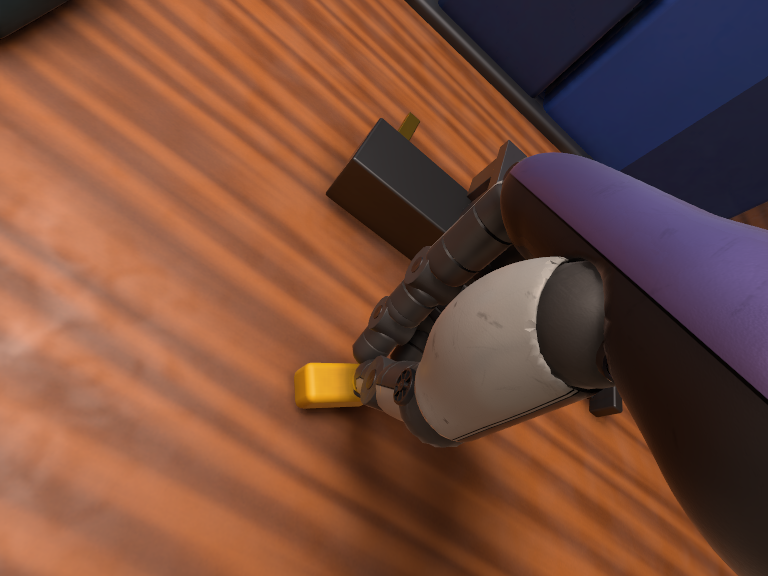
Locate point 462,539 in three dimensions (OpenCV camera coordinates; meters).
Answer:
(0.065, 0.208, 0.351)

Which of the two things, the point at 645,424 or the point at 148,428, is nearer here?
the point at 645,424

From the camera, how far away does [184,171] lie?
1.145 feet

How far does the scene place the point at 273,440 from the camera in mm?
301

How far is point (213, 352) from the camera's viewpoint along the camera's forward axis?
11.93 inches

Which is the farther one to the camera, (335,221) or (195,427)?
(335,221)

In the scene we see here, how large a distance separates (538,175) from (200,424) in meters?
0.253

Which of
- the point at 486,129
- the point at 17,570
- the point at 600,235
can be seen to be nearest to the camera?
the point at 600,235

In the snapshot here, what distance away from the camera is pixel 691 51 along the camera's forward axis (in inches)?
25.42

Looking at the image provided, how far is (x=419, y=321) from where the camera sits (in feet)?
0.887

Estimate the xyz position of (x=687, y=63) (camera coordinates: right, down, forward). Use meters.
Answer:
(0.472, -0.349, 0.658)

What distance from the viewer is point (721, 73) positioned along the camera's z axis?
653 millimetres

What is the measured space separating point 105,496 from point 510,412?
0.768 ft

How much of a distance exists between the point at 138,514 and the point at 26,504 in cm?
5.4

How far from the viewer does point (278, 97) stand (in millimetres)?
444

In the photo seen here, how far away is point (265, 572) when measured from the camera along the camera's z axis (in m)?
0.266

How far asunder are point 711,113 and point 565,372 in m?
0.813

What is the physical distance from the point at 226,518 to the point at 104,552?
0.064 metres

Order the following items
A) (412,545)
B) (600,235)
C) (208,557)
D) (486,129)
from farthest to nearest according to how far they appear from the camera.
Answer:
(486,129) > (412,545) > (208,557) > (600,235)

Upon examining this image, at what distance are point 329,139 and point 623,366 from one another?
0.418 meters

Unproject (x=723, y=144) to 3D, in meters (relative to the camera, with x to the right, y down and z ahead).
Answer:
(0.580, -0.245, 0.723)

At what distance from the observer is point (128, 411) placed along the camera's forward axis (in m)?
0.261

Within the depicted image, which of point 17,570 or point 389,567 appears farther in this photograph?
point 389,567
